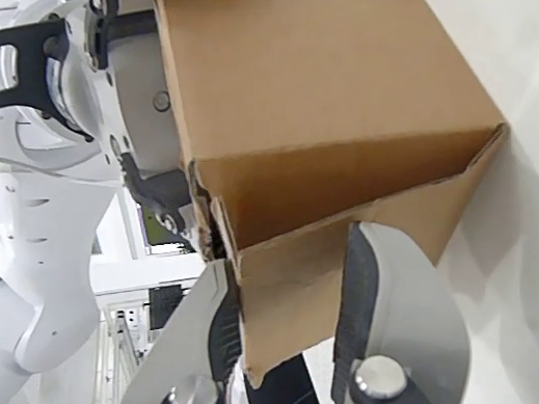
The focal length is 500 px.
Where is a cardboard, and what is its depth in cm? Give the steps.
Position in the image: (326, 105)
Edge pixels: (191, 183), (501, 115)
Span in pixels = sqrt((501 - 191)^2 + (183 - 115)^2) = 317 px
Physical span ≈ 7.9 cm
Distance = focal length * physical span / span in pixels = 500 * 7.9 / 317 = 12.5 cm
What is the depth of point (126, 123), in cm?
18.8
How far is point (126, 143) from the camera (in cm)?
19.5
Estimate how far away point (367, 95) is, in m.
0.125
